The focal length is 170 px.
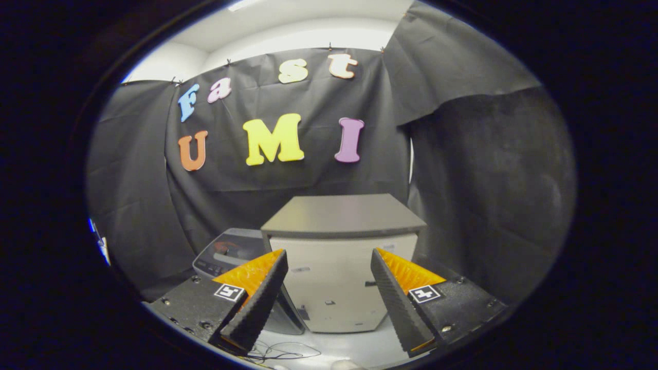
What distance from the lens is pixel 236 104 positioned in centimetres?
81.2

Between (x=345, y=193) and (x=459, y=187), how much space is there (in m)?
0.63

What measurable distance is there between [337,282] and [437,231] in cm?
59.5

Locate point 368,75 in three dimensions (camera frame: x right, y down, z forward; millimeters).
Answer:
(226, -823, 811)

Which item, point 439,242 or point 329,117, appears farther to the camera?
point 329,117

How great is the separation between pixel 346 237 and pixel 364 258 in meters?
0.09

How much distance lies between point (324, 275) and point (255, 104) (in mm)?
1068

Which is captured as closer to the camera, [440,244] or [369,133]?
[440,244]

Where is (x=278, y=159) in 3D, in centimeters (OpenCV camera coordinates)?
(-31.5, -18.2, 90.6)

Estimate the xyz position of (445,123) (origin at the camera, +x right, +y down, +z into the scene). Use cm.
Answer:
(46.6, -30.0, 52.0)

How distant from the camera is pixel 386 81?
0.80m

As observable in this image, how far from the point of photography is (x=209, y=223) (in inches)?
37.82

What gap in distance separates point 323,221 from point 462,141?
589 mm

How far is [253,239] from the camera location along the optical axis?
2.111 feet

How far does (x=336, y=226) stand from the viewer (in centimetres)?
35.5

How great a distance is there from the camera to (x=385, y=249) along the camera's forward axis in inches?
13.95

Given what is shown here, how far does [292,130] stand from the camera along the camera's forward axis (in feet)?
2.87

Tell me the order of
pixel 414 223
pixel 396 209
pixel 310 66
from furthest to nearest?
pixel 310 66 > pixel 396 209 > pixel 414 223

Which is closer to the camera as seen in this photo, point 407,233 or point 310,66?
point 407,233

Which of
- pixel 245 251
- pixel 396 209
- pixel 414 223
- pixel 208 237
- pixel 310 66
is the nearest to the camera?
pixel 414 223

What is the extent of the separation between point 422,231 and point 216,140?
121.3 centimetres

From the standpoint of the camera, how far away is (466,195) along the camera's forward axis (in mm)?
482

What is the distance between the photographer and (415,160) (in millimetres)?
841
